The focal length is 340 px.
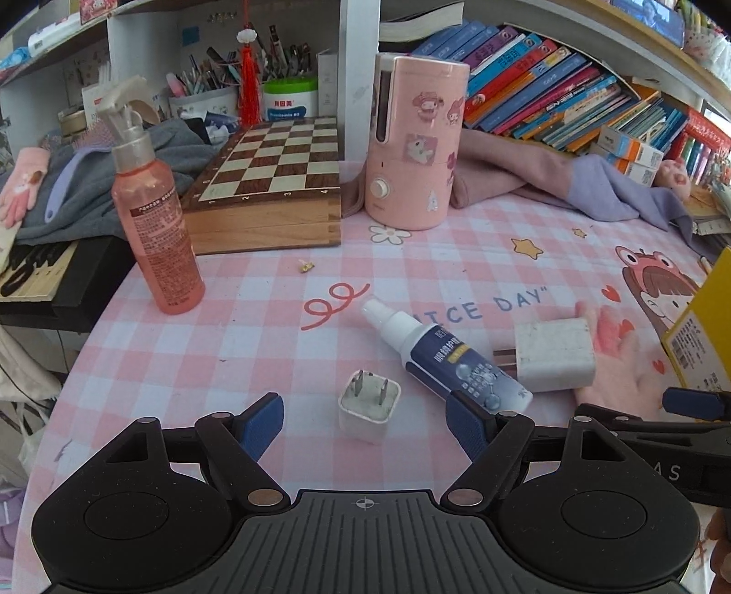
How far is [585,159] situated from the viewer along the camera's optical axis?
0.368 meters

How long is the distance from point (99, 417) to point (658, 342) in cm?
45.7

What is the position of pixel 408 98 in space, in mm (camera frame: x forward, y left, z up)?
(226, -32, 169)

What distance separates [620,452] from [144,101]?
270 mm

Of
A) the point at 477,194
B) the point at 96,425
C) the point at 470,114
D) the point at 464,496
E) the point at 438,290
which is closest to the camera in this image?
the point at 464,496

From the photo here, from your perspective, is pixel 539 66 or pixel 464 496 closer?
pixel 464 496

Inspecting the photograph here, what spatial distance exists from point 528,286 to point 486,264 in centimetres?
4.3

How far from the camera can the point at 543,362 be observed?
0.181 m

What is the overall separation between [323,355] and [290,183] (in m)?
0.156

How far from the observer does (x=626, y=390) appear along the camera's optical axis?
0.190 meters

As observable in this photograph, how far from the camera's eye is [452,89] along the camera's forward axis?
222 mm

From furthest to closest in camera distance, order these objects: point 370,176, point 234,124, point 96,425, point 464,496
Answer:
1. point 234,124
2. point 370,176
3. point 96,425
4. point 464,496

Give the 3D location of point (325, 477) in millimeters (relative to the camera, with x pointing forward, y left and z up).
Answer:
(161, 22, -83)

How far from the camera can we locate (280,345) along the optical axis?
8.54 inches

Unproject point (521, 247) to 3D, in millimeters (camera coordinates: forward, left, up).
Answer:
(314, -155, 68)

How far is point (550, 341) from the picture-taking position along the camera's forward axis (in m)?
0.188

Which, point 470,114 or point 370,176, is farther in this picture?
point 470,114

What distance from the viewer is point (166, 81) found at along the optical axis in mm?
463

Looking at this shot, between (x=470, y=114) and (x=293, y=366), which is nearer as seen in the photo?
(x=293, y=366)

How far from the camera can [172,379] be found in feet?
0.631

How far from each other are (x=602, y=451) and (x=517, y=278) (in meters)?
0.228

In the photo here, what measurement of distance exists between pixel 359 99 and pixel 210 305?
31.8 centimetres

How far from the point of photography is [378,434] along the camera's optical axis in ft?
0.542
